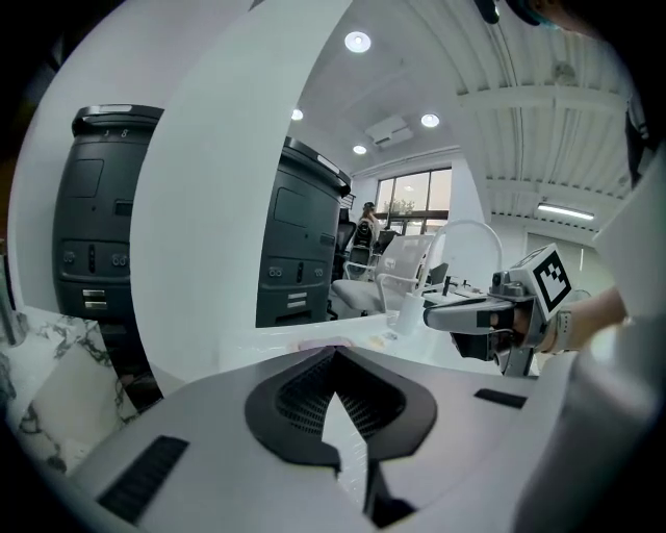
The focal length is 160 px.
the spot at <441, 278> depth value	199.6 centimeters
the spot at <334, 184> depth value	70.9 centimeters
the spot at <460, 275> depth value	376.9 centimeters
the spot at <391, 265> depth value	115.9 centimeters
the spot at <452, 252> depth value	403.0 centimeters
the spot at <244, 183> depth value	20.5 centimeters
